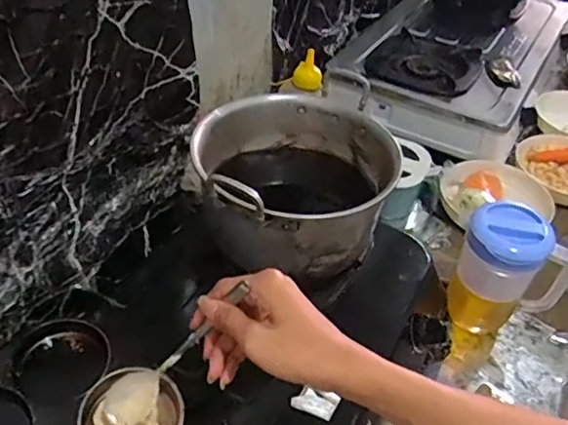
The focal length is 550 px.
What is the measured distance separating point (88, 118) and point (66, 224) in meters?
0.121

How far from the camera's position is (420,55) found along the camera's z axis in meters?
1.104

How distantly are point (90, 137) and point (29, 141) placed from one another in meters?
0.078

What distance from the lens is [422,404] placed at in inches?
14.52

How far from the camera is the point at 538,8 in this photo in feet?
4.147

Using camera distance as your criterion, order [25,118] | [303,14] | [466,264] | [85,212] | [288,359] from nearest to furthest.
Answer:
[288,359] → [25,118] → [85,212] → [466,264] → [303,14]

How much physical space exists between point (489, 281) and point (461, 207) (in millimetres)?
235

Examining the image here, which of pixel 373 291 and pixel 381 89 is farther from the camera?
pixel 381 89

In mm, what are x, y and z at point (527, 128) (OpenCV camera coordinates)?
(493, -171, 1114)

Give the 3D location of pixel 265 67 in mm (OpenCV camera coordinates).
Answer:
(-30, -243, 922)

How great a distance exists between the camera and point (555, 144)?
1.023 metres

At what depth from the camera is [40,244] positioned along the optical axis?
0.592 meters

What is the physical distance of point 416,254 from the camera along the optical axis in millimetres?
755

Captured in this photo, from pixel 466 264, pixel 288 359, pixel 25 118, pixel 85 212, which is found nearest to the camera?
pixel 288 359

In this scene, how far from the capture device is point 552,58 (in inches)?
50.57

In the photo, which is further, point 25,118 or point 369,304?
point 369,304

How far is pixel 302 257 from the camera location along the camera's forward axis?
0.589 m

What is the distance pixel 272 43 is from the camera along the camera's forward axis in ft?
2.981

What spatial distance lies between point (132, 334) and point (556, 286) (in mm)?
567

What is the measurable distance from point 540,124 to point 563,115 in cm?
8.0

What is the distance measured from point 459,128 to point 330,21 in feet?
1.069

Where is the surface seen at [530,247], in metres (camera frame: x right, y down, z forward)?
(0.296, 0.042, 0.661)
